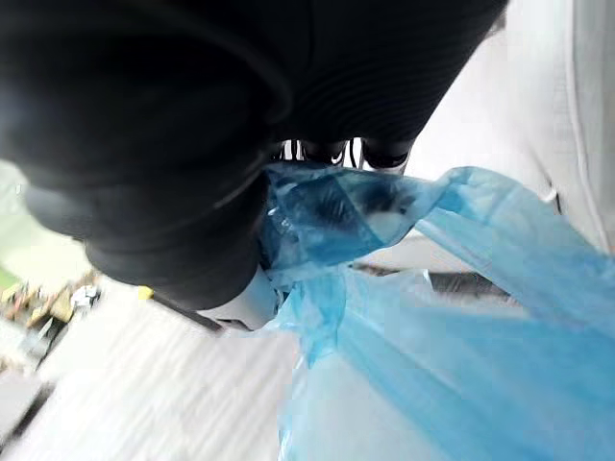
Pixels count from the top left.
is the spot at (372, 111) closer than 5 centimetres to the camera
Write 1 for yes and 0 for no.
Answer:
0
